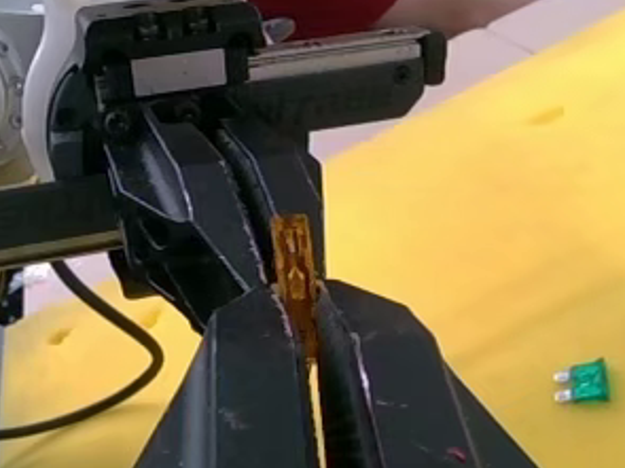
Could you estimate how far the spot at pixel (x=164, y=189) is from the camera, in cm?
About 14.2 cm from the camera.
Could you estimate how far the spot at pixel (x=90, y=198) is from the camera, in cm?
About 15.9 cm from the camera.
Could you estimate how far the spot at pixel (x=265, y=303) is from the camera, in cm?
About 8.6 cm from the camera.
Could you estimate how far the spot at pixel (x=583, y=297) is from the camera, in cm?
About 34.6 cm from the camera.
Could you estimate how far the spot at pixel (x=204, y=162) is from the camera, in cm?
About 14.3 cm from the camera.
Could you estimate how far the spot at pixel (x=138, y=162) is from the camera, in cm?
About 15.3 cm from the camera.
